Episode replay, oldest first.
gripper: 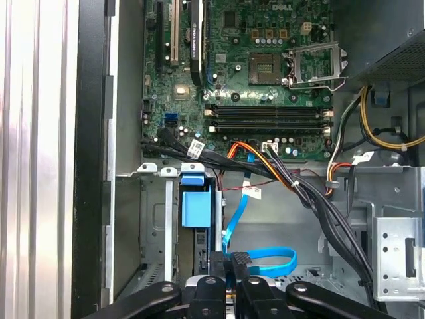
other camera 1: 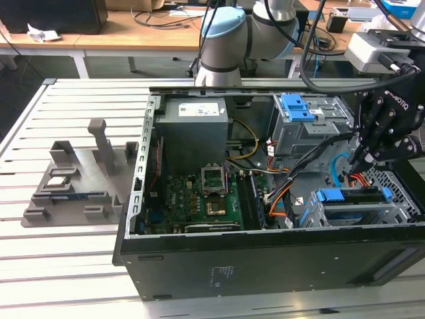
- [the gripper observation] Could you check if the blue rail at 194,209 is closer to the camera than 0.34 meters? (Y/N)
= Y
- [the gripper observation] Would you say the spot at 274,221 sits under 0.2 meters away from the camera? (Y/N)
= N
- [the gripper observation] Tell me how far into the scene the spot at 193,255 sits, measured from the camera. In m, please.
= 0.201
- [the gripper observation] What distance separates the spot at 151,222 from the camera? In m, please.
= 0.351
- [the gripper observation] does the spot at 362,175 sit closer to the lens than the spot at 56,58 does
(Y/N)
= Y
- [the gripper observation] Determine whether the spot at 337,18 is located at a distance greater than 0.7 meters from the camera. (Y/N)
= N
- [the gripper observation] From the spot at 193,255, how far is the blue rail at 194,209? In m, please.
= 0.036
